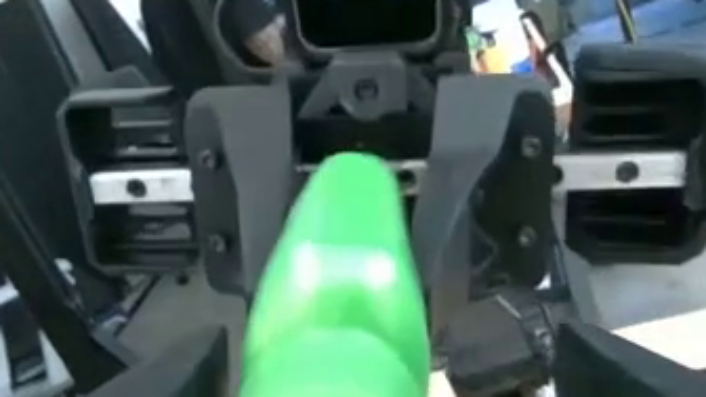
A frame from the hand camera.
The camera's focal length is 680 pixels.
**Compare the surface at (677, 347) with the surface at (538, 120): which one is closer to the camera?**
surface at (538, 120)

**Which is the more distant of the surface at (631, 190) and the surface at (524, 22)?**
surface at (524, 22)

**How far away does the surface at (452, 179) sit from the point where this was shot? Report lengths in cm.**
14.8

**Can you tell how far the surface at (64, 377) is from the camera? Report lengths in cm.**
218.2

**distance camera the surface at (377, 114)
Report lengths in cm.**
19.4

